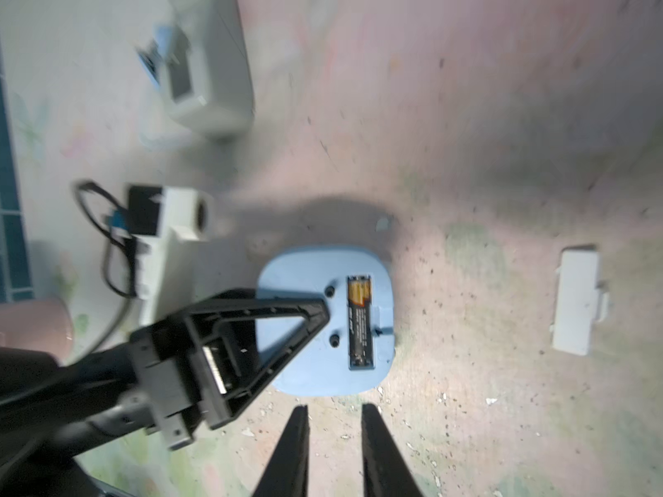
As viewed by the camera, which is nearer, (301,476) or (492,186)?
(301,476)

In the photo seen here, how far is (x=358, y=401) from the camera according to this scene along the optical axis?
0.739 ft

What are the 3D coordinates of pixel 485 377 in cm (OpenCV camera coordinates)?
(10.4, 8.2, 18.9)

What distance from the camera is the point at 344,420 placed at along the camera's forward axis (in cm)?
23.1

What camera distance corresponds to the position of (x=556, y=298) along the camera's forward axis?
0.172 metres

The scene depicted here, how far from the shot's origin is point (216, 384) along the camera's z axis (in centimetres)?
14.9

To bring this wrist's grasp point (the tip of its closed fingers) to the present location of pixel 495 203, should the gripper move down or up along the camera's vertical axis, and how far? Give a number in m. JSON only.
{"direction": "up", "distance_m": 0.081}

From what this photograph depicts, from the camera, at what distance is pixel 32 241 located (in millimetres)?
416

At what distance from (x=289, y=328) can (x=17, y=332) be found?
404 millimetres

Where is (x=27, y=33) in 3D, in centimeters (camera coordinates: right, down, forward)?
(-41.2, -27.0, 38.3)

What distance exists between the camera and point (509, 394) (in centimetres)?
18.4

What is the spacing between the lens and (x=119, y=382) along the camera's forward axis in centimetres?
15.6

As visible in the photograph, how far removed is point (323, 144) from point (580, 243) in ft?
0.591

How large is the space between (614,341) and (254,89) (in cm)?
30.5

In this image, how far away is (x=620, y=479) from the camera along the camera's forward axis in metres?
0.163

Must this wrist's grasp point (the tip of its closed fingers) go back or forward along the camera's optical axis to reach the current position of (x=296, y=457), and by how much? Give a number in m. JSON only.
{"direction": "back", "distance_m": 0.024}

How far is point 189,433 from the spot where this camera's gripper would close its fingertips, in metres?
0.101

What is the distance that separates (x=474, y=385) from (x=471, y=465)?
5.5 centimetres

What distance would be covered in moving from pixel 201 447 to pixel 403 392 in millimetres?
243

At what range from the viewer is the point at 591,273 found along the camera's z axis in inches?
6.48

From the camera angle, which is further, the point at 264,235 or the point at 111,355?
the point at 264,235

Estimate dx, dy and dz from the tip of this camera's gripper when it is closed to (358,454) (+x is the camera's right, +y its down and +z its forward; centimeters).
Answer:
(2.3, 10.6, 13.4)

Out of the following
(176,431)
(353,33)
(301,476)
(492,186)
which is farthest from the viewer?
(353,33)

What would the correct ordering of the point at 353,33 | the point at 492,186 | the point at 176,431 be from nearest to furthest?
the point at 176,431, the point at 492,186, the point at 353,33

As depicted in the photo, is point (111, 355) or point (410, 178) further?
point (410, 178)

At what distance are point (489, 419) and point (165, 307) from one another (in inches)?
9.00

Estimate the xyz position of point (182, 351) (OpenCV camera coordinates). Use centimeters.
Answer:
(-8.3, 5.4, 15.3)
